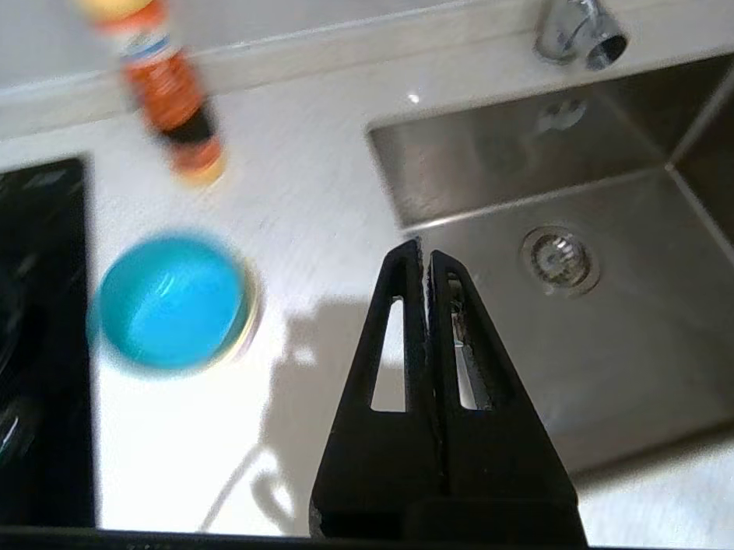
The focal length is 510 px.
the spot at (43, 33) camera range: 51.0cm
the spot at (286, 513) depth estimate: 37.8cm
the spot at (700, 324) distance from lens: 68.7cm
range to the spot at (300, 47): 58.6cm
